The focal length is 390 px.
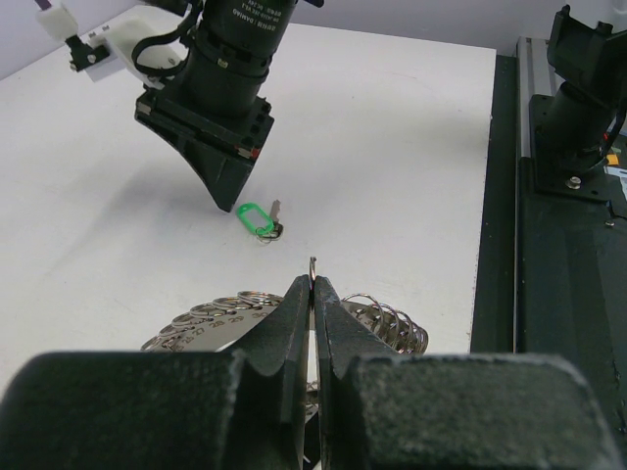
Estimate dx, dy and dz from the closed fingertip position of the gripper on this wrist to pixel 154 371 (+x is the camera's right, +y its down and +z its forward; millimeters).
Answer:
(-12, -6, -116)

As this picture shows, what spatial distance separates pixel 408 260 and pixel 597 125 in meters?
0.254

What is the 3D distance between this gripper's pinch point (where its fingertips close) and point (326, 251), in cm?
20.2

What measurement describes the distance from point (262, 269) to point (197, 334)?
0.147 meters

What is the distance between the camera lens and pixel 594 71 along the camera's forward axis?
0.346m

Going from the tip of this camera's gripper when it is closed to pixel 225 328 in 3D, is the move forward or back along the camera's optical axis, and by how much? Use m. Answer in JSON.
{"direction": "forward", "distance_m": 0.036}

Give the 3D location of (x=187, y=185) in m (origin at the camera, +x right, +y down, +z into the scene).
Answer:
(-0.137, -0.059, 0.410)

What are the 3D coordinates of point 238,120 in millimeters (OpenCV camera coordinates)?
(-61, -95, 303)

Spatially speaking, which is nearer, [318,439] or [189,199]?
[318,439]

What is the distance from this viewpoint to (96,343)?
11.38 inches

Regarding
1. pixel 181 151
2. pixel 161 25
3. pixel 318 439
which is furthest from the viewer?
pixel 161 25

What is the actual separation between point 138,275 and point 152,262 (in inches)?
0.63

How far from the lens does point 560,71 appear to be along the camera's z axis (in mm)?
382

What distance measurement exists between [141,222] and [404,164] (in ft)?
0.934

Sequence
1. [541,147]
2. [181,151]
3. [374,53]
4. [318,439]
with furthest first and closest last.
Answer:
[374,53], [541,147], [181,151], [318,439]

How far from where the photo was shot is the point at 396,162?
0.437 metres

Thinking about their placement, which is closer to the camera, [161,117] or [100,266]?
[161,117]

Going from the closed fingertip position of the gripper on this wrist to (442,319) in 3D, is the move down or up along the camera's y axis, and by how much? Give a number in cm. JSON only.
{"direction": "down", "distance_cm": 4.6}

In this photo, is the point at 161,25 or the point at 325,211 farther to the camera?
the point at 161,25

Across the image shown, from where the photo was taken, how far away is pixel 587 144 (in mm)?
410

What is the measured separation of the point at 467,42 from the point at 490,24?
0.042m

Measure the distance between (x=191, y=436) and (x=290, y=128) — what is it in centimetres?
47.5

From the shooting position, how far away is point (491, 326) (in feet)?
1.006

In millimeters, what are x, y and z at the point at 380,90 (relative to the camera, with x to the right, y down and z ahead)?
(91, -212, 538)

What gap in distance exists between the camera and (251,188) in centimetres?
40.7

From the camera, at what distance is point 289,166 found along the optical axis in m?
0.429

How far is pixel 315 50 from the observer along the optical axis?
623mm
